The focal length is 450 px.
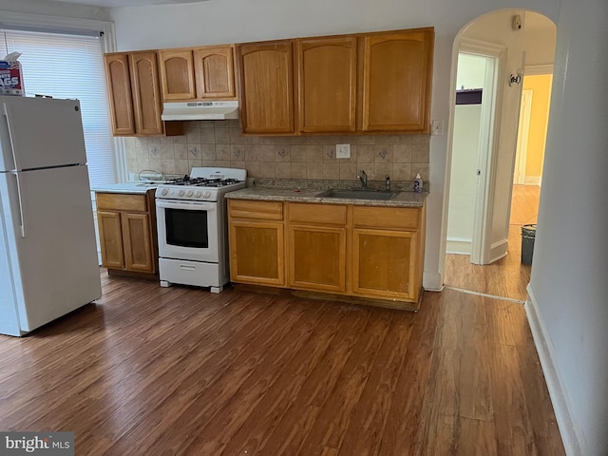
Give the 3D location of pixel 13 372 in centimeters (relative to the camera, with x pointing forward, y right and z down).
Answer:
(272, -177, 88)

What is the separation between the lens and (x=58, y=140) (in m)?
3.28

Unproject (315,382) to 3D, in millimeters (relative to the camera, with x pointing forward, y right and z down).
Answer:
(2604, 69, 899)

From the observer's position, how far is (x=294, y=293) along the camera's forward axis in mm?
3928

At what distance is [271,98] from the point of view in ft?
12.7

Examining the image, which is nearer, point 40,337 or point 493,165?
point 40,337

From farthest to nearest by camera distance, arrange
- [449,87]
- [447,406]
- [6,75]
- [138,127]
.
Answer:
1. [138,127]
2. [449,87]
3. [6,75]
4. [447,406]

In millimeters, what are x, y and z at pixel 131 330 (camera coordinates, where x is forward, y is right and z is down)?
(3305, -1274, 754)

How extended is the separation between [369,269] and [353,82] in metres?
1.50

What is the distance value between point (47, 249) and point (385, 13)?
10.6 ft

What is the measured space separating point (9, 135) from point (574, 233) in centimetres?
345

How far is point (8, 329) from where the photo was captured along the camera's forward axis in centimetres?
321

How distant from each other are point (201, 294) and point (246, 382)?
5.06 feet

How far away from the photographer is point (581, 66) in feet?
7.92

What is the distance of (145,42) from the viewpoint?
453 centimetres

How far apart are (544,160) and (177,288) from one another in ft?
10.8

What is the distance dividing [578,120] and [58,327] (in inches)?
146

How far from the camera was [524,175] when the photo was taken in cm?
1066

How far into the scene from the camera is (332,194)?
13.2 ft

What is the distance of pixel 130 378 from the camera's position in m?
2.66

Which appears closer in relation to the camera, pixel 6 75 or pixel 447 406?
pixel 447 406

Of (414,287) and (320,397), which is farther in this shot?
(414,287)

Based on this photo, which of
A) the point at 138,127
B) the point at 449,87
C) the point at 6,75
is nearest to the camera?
the point at 6,75
